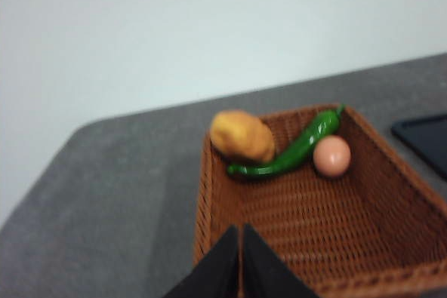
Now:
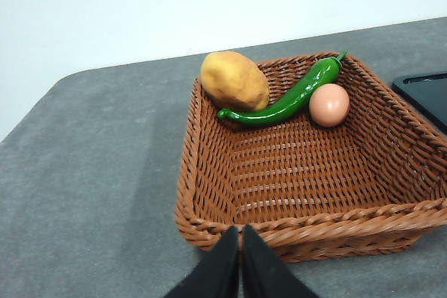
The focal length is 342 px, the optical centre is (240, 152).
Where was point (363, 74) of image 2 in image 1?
[362, 128]
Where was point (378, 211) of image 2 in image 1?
[381, 276]
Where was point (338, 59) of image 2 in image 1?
[338, 112]
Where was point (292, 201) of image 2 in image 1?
[301, 256]
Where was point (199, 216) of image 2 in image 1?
hidden
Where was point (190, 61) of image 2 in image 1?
[198, 108]
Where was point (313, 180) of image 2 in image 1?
[320, 233]
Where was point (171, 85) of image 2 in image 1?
[181, 133]
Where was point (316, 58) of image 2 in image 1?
[317, 110]
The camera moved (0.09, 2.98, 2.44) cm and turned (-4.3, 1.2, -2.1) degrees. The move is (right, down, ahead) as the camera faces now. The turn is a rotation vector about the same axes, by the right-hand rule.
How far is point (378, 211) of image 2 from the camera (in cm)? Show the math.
In image 1: (381, 276)
Lens distortion: small
With the camera's turn undone = (381, 276) rotated by (4.3, -1.2, 2.1) degrees = (365, 252)
Shift in y = 252 - 211 = 41 px
Pixels from centre = 252 - 152 = 100 px
Depth = (focal length × move down - pixels from centre × move ahead) / shift = (342 × 2.98 - 100 × 2.44) / 41 = (1019.16 - 244) / 41 = 775.16 / 41 = 18.9 cm
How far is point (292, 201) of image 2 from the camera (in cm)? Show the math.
In image 1: (301, 256)
Lens distortion: small
With the camera's turn undone = (301, 256) rotated by (4.3, -1.2, 2.1) degrees = (289, 230)
Shift in y = 230 - 201 = 29 px
Pixels from centre = 230 - 152 = 78 px
Depth = (focal length × move down - pixels from centre × move ahead) / shift = (342 × 2.98 - 78 × 2.44) / 29 = (1019.16 - 190.32) / 29 = 828.84 / 29 = 28.6 cm
